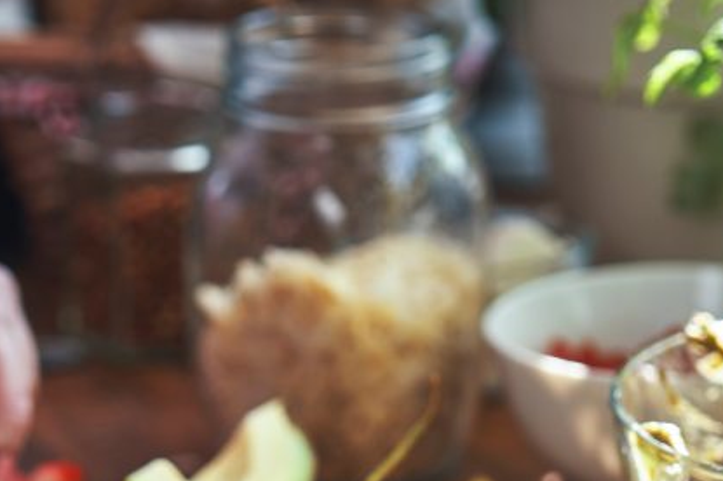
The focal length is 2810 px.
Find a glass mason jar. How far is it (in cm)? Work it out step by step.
Location: (342, 239)
Endpoints: (324, 9), (359, 480)
Apparent size = sqrt((359 - 324)**2 + (480 - 9)**2) = 472 px
Real size ~ 16.6 cm
Distance from the camera = focal length * real size / apparent size = 2810 * 16.6 / 472 = 98.8 cm
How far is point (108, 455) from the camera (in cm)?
103.4
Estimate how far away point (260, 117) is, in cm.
99.8
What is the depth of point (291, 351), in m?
0.973
